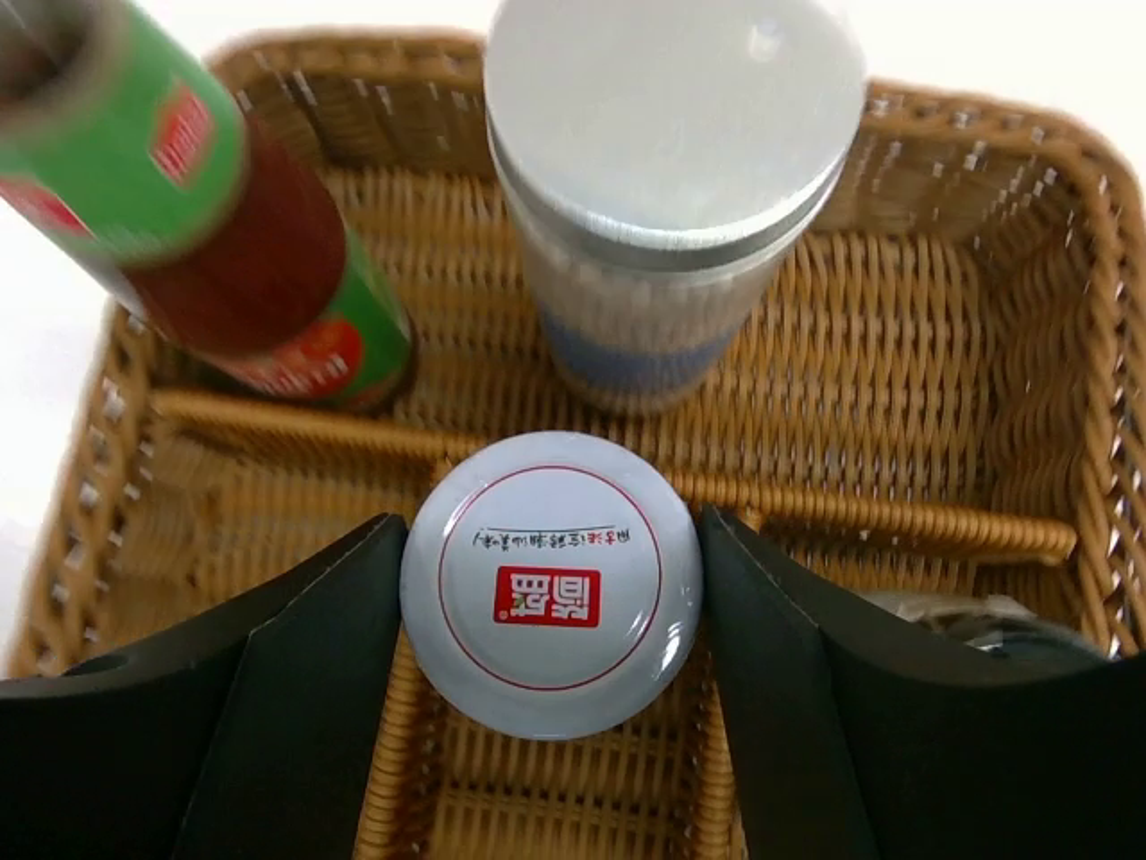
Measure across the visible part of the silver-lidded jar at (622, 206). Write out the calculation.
True span ≈ 4.9 cm
Opposite edges: (509, 206), (822, 206)
Apparent span = 822 − 509 = 313 px
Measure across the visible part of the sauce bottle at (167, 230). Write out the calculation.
True span ≈ 4.3 cm
Opposite edges: (113, 292), (260, 126)
Apparent span = √((260 − 113)² + (292 − 126)²) = 222 px
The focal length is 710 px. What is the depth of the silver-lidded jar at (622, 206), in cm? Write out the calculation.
Distance = focal length × true span ÷ apparent span = 710 × 4.9 ÷ 313 = 11.1 cm
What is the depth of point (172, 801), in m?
0.064
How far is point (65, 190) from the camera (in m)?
0.108
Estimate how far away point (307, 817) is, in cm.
9.4
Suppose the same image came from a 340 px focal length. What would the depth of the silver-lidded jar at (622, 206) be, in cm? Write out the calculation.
Distance = focal length × true span ÷ apparent span = 340 × 4.9 ÷ 313 = 5.3 cm
